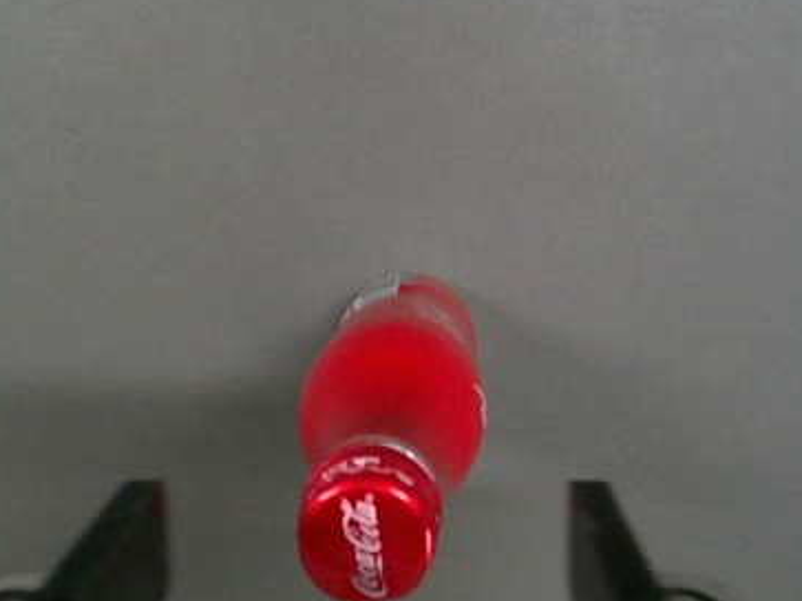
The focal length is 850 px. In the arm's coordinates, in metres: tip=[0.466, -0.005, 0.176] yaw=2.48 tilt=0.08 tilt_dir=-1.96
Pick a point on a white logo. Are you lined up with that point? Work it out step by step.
White logo: at (359, 515)
Going straight down, the gripper lands at: (365, 473)
Error right in the image ≈ -0.001 m
Error up in the image ≈ -0.008 m
Image right, in the arm's axes = (cos(yaw), sin(yaw)) = (cos(2.48), sin(2.48)) = (-0.789, 0.614)
Image up, in the arm's axes = (-sin(yaw), cos(yaw)) = (-0.614, -0.789)
Move = error right · image right + error up · image up = -0.001 · (-0.789, 0.614) + (-0.008) · (-0.614, -0.789) = (0.006, 0.006) m
New position = tip + move = (0.466, -0.005) + (0.006, 0.006) = (0.472, 0.001) m
Distance to move = √(0.006² + 0.006²) = 0.008 m
Lined up (within 0.02 m)? 0.008 < 0.02, so yes
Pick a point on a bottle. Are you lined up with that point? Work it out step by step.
Bottle: at (392, 392)
Going straight down, the gripper lands at: (365, 473)
Error right in the image ≈ 0.004 m
Error up in the image ≈ 0.005 m
Image right, in the arm's axes = (cos(yaw), sin(yaw)) = (cos(2.48), sin(2.48)) = (-0.789, 0.614)
Image up, in the arm's axes = (-sin(yaw), cos(yaw)) = (-0.614, -0.789)
Move = error right · image right + error up · image up = 0.004 · (-0.789, 0.614) + 0.005 · (-0.614, -0.789) = (-0.006, -0.001) m
New position = tip + move = (0.466, -0.005) + (-0.006, -0.001) = (0.460, -0.006) m
Distance to move = √((-0.006)² + (-0.001)²) = 0.006 m
Lined up (within 0.02 m)? 0.006 < 0.02, so yes
